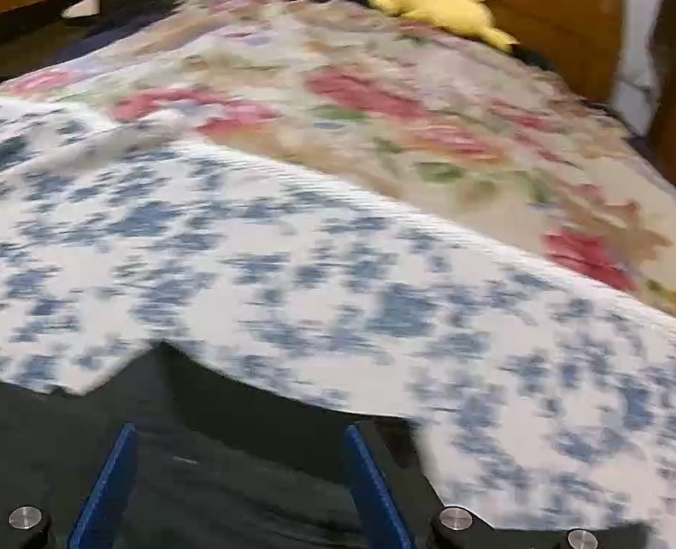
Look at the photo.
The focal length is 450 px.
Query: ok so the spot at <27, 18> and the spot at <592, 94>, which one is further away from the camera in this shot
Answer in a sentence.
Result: The spot at <592, 94> lies farther out.
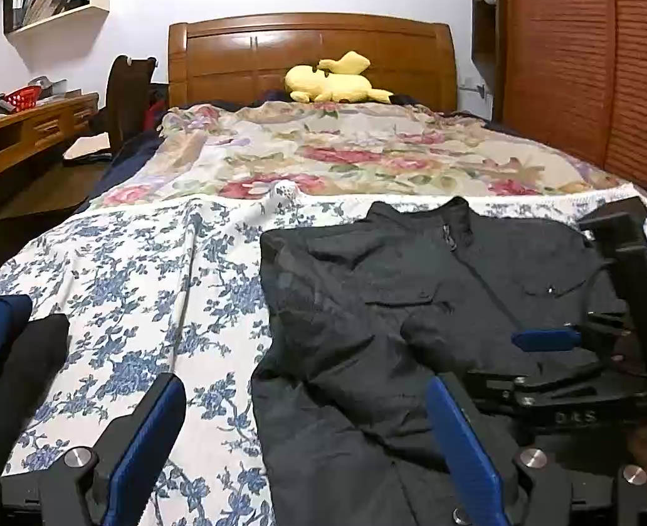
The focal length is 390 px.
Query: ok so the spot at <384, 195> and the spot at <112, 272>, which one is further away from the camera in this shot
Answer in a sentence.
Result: The spot at <384, 195> lies farther out.
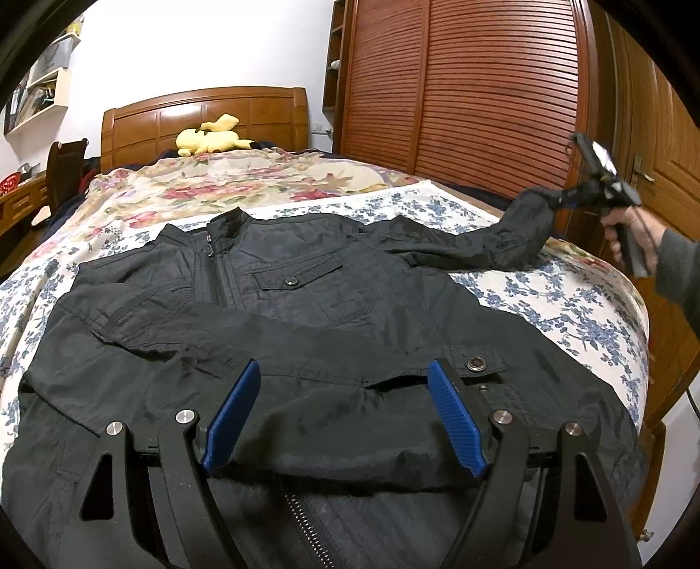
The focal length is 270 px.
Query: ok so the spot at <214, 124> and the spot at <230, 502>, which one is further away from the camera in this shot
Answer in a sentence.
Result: The spot at <214, 124> lies farther out.
